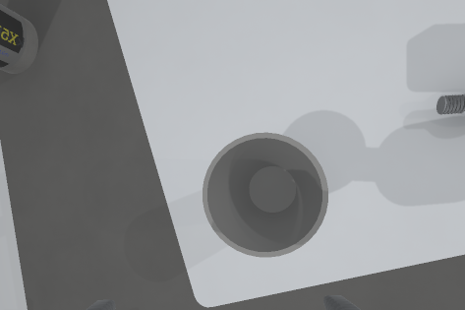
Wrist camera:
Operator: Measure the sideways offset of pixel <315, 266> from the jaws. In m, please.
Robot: Something like 0.089 metres right.
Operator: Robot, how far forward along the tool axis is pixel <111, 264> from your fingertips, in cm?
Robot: 18.9 centimetres along the approach axis.
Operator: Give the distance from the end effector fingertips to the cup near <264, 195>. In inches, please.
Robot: Around 6.5 inches, I'd say.
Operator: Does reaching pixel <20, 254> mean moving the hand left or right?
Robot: My answer: left.
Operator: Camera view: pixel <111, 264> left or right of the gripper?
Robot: It's left for pixel <111, 264>.
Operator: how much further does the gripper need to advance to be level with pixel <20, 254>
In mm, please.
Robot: 219 millimetres forward.
